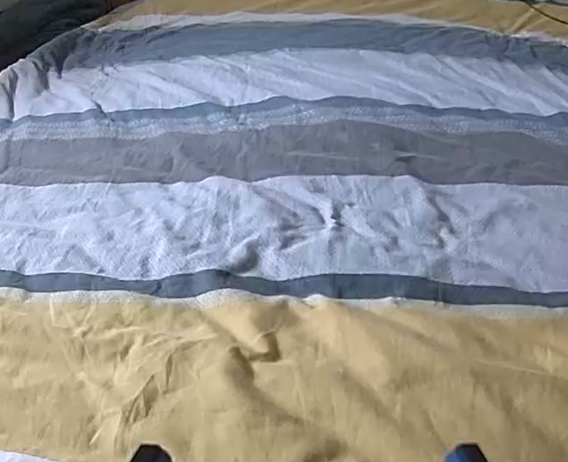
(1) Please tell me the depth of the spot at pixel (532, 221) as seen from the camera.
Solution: That's 51.9 cm.
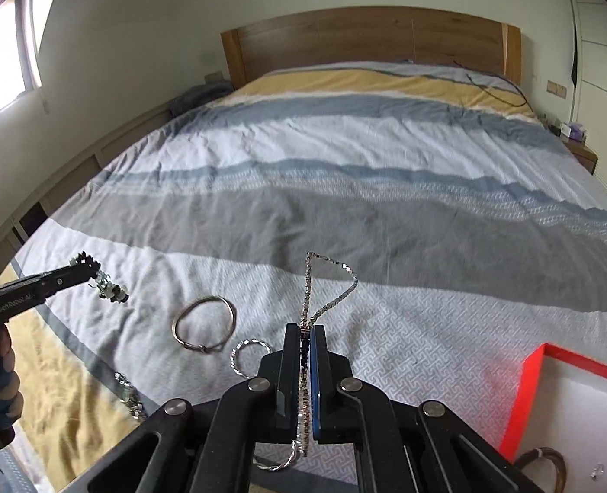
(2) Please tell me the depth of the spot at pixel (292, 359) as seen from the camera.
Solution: That's 9.3 cm.
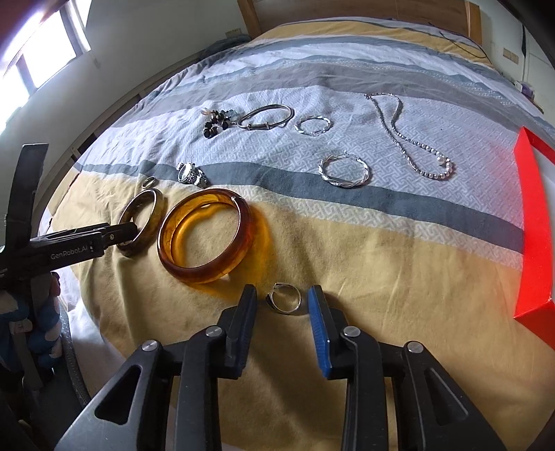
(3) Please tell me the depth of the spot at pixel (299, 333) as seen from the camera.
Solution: That's 10.0 cm.
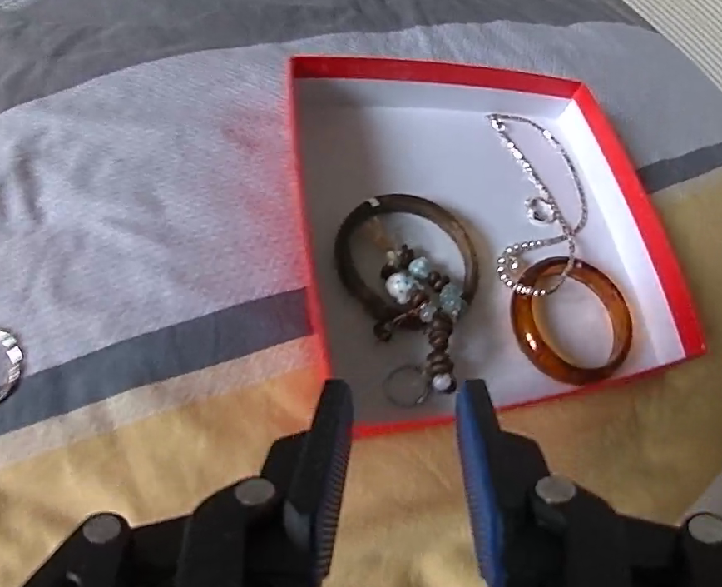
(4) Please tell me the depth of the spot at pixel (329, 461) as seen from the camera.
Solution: That's 9.0 cm.
